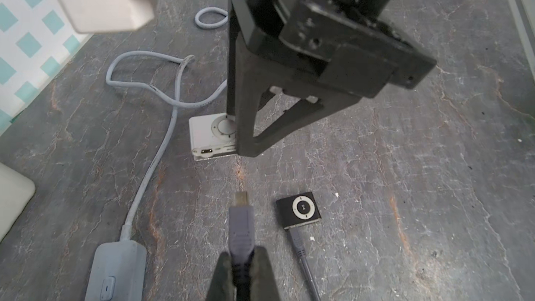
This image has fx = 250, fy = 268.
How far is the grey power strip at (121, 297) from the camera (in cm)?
22.3
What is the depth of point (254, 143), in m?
0.159
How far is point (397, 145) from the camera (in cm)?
29.9
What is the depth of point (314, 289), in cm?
22.9
